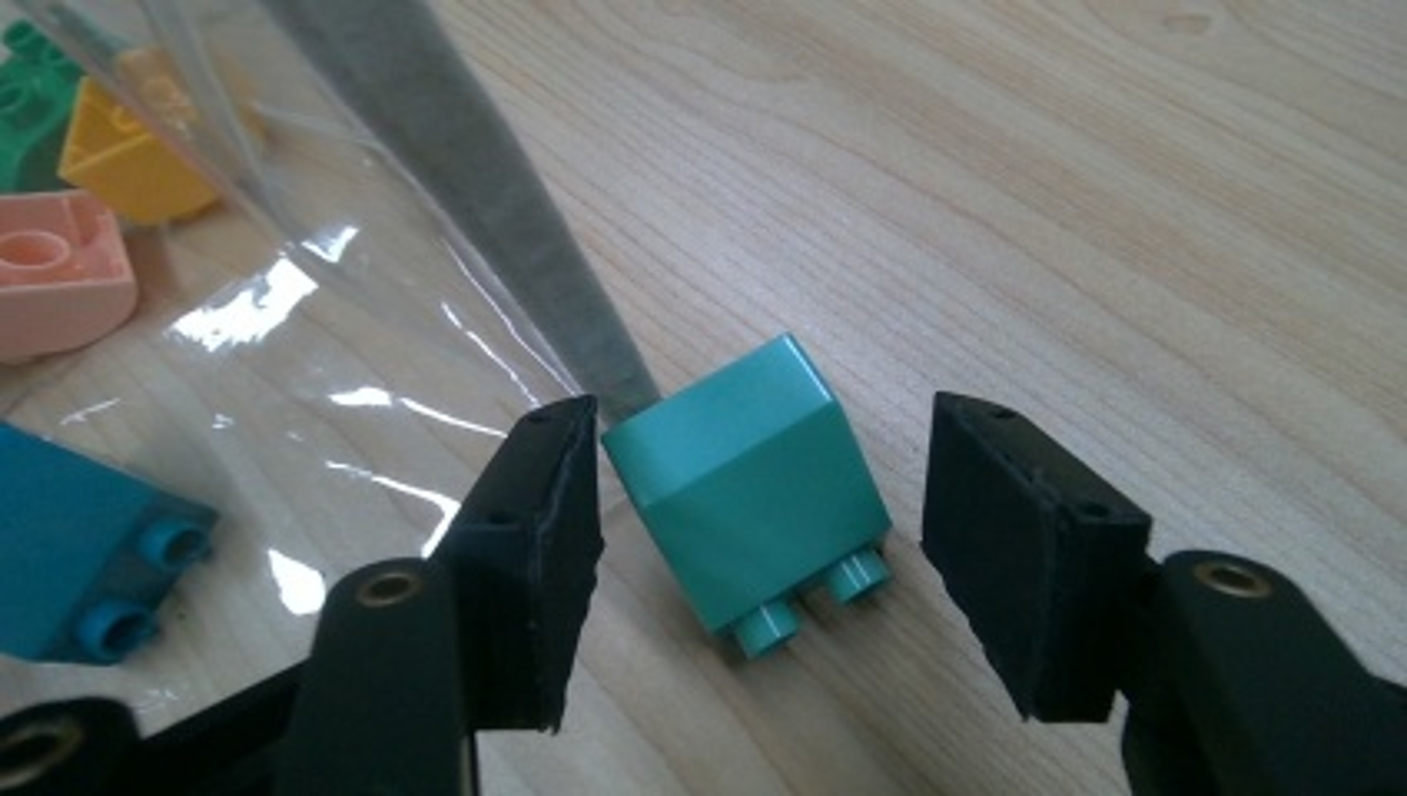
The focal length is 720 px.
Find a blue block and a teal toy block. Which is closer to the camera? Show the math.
Blue block: pixel (74, 538), depth ~ 11.9 cm
Teal toy block: pixel (748, 472), depth ~ 9.8 cm
Depths: 9.8 < 11.9
Answer: teal toy block
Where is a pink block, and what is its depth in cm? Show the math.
Position in the image: (58, 273)
Opposite edges: (69, 190), (69, 349)
Size in the image = 349 - 190 = 159 px
Actual size ~ 3.6 cm
Depth = focal length * actual size / size in the image = 720 * 3.6 / 159 = 16.3 cm
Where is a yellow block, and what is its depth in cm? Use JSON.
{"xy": [134, 140], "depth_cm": 15.5}
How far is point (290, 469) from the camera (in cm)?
14.3
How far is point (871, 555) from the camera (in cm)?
10.9
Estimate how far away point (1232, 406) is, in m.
0.122
